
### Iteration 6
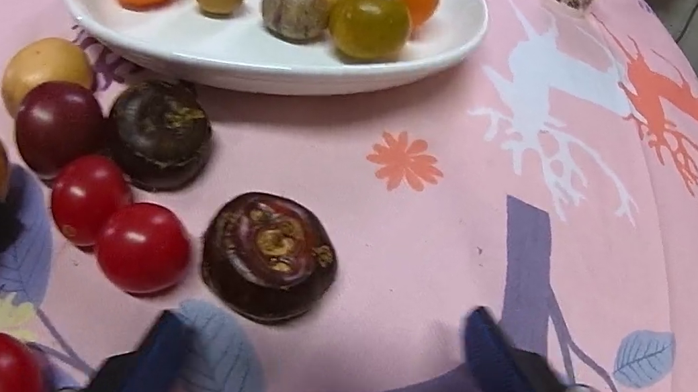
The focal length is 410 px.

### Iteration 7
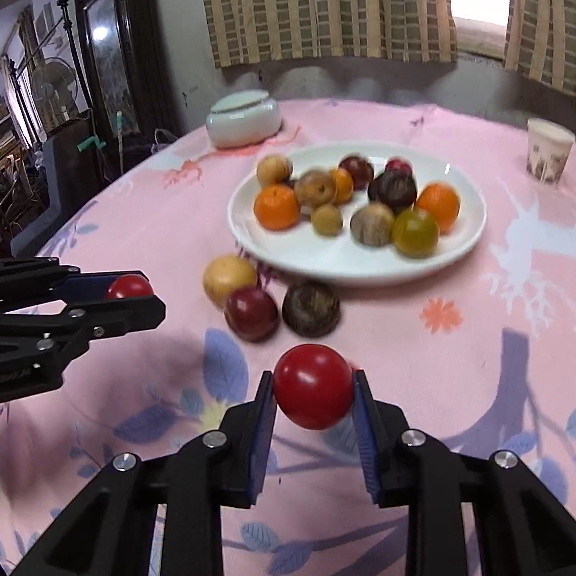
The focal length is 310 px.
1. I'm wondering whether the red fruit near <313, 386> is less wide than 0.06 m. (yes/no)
yes
